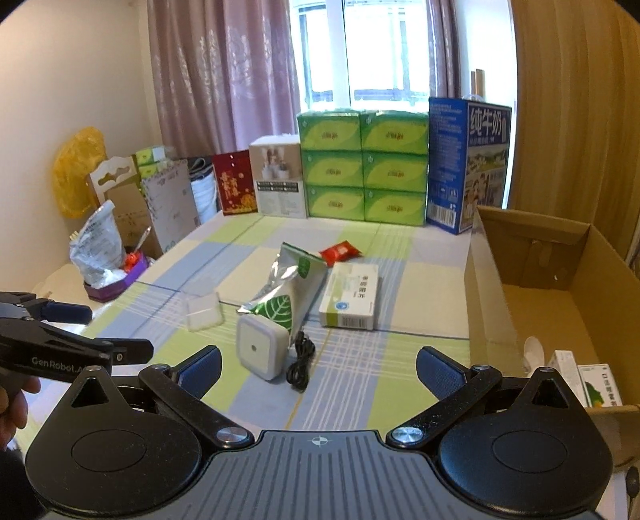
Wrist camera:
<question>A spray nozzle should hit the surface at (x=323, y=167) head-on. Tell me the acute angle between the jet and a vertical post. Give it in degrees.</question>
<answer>87°</answer>
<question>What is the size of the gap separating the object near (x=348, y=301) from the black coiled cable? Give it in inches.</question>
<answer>1 inch</answer>
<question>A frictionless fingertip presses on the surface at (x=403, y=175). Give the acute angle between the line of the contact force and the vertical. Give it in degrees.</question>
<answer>88°</answer>
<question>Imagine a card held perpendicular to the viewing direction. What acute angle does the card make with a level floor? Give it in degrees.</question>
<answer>59°</answer>
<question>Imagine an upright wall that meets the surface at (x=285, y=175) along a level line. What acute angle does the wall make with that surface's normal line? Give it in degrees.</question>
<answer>90°</answer>
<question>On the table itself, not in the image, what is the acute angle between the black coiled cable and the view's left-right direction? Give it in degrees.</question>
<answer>84°</answer>
